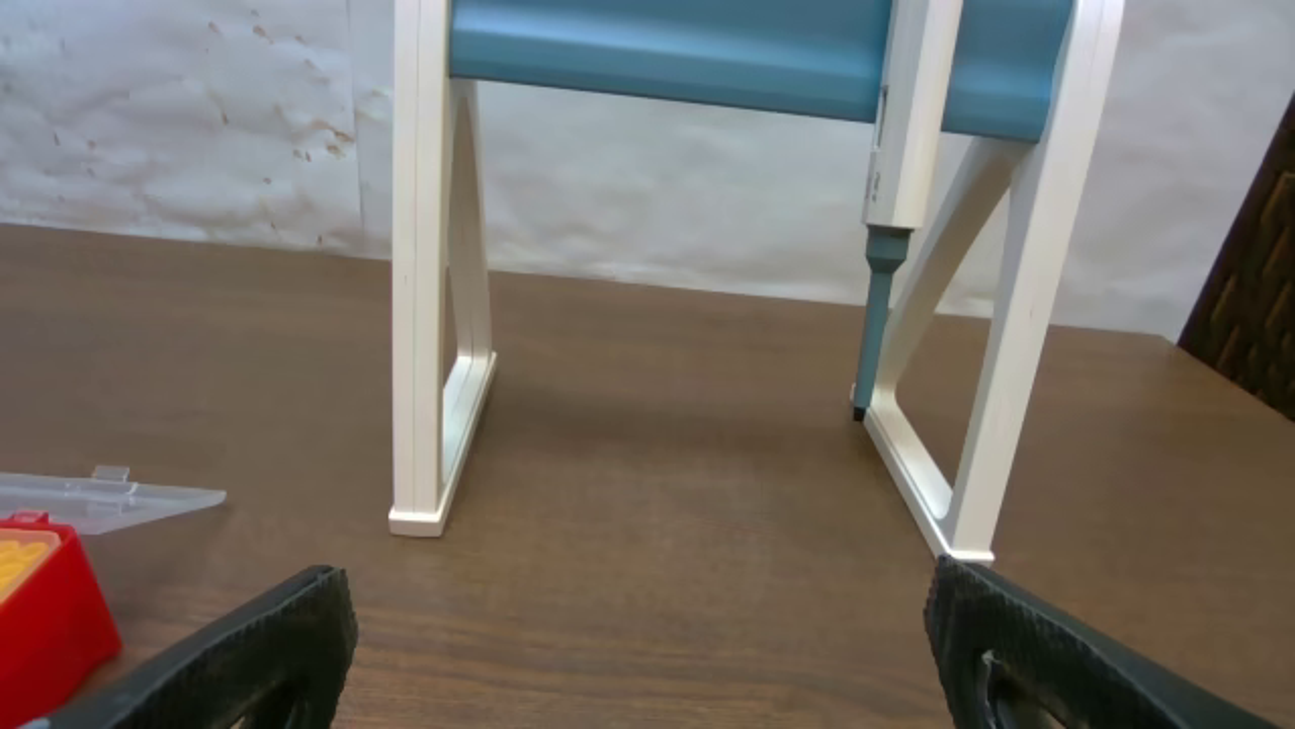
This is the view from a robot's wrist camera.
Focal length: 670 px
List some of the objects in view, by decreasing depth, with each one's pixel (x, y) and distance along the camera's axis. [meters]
brown woven basket: [1241, 325]; 0.682 m
clear plastic lid: [108, 501]; 0.323 m
white and blue rack: [972, 104]; 0.287 m
red plastic container: [57, 624]; 0.226 m

